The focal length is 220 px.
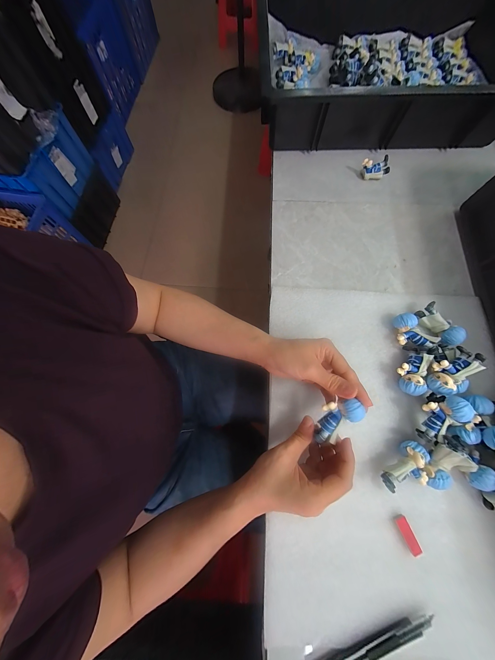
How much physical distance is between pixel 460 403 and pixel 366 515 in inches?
6.60

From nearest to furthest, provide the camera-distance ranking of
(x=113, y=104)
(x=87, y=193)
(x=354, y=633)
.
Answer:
1. (x=354, y=633)
2. (x=87, y=193)
3. (x=113, y=104)

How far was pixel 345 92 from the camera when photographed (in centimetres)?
32.3

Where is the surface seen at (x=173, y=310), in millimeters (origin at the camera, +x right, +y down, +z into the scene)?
(-106, -28, 313)

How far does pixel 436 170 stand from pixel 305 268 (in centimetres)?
32.5

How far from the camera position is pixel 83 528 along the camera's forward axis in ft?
0.62

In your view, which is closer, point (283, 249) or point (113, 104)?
point (283, 249)

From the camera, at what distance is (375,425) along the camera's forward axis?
0.930 ft

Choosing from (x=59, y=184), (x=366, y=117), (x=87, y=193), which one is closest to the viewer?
(x=366, y=117)

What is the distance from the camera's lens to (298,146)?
40.6 cm

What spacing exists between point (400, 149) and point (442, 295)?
0.30 m

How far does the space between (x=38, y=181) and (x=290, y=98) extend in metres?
1.08

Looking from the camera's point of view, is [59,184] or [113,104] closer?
[59,184]

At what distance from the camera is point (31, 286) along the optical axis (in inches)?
6.01

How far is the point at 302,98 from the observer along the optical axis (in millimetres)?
327

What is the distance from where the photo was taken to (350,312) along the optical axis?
0.32 m

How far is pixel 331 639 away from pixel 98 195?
5.568 feet

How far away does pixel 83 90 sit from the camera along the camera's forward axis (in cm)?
109.4

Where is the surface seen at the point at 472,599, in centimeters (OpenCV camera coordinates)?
(24.2, 29.0, 23.4)

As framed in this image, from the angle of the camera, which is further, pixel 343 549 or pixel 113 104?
pixel 113 104

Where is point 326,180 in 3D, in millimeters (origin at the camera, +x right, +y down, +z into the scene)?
(144, -273, 396)

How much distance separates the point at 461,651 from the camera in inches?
8.76

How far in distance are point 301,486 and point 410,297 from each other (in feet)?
1.00
